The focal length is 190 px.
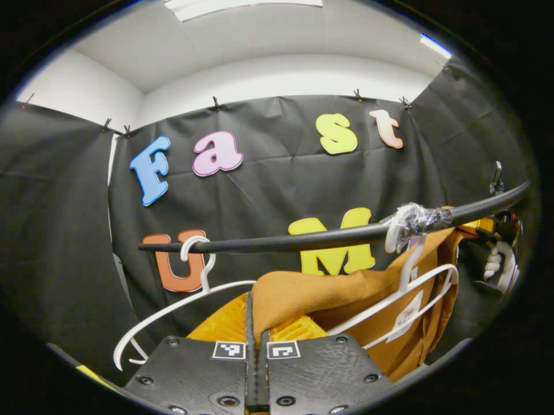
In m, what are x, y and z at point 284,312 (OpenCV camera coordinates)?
(0.006, 0.071, 0.095)

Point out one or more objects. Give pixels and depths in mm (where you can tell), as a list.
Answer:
- black rail (304,241): 150 mm
- white hanger (411,285)
- brown garment (316,291): 113 mm

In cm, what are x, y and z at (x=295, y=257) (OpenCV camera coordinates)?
(6.7, 19.6, 62.7)

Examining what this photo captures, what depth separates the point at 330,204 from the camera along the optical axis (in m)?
0.662

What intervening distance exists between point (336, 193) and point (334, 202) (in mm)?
40

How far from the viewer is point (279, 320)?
0.090m

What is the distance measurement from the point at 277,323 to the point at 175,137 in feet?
2.756

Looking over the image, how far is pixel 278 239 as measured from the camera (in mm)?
162

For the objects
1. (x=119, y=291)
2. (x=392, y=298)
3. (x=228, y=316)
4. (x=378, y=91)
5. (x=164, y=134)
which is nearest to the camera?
(x=228, y=316)

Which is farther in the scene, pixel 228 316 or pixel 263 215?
pixel 263 215

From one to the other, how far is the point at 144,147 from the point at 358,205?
95.7cm

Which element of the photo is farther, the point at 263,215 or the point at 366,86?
the point at 366,86

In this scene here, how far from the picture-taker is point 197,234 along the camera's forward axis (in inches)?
24.49

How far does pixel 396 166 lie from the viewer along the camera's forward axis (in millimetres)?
697

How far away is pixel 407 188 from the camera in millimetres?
687

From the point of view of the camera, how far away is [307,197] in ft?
2.163

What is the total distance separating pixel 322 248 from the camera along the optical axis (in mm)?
148

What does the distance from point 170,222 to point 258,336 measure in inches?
26.92
